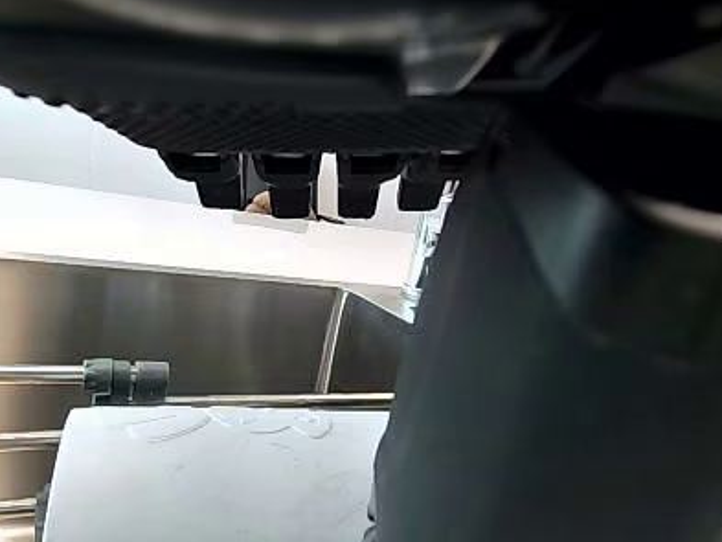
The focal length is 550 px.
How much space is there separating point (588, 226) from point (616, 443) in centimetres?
2.0

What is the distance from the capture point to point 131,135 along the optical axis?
6.5 centimetres

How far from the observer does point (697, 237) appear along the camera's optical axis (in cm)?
4.4

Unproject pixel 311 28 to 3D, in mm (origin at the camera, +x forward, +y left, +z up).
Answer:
(47, 4, 20)

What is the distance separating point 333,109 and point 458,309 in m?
0.02

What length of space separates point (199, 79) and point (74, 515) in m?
0.11

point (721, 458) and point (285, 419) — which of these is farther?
point (285, 419)

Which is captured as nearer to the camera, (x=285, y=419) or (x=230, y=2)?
(x=230, y=2)

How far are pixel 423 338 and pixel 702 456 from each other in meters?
0.03

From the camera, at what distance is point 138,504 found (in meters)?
0.12

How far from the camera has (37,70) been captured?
0.160ft

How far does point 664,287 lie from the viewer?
0.05 m

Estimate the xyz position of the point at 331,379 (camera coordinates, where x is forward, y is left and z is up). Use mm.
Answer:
(481, 26, -95)

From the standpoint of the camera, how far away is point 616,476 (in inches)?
2.05

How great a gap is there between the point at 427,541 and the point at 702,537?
0.03m

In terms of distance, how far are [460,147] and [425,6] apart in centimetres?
2.4

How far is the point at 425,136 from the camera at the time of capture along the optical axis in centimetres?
6.5

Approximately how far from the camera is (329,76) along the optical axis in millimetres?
51

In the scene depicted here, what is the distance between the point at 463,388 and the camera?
0.06 metres

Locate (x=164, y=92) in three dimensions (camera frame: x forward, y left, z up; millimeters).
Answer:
(52, 19, 17)
